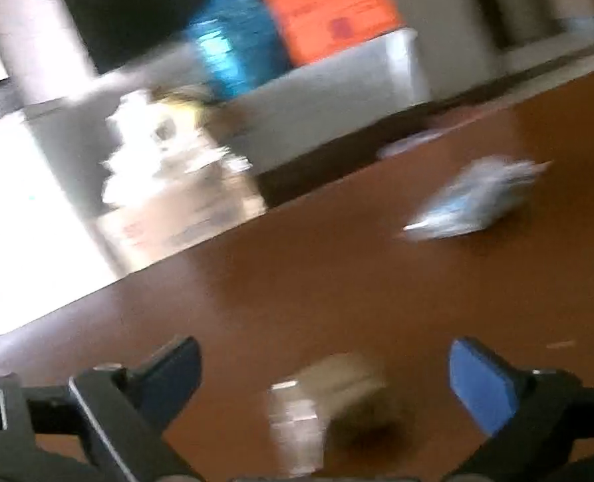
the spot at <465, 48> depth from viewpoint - 222.5 centimeters
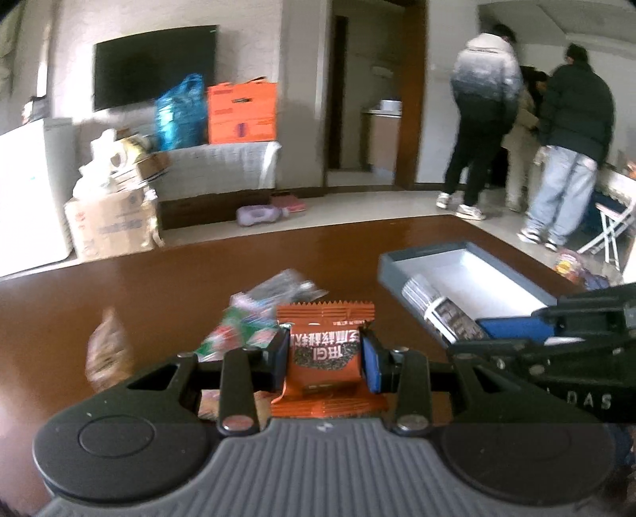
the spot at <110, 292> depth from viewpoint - 36.4 centimeters
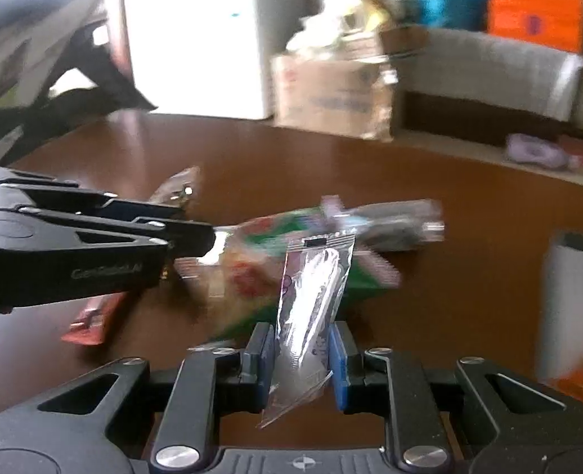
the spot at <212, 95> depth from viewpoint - 214.9 centimeters
